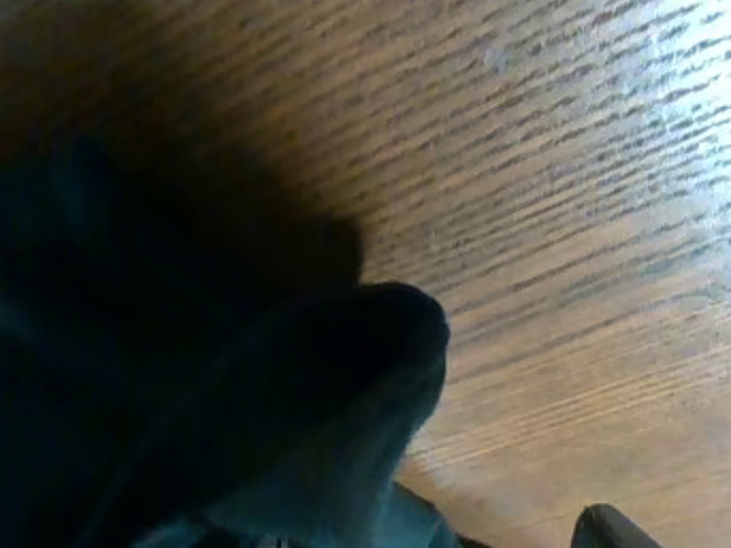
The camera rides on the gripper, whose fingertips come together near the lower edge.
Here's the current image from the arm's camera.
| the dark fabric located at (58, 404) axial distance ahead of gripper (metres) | 0.007 |
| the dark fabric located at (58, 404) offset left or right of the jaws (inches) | 2.0 to the left |
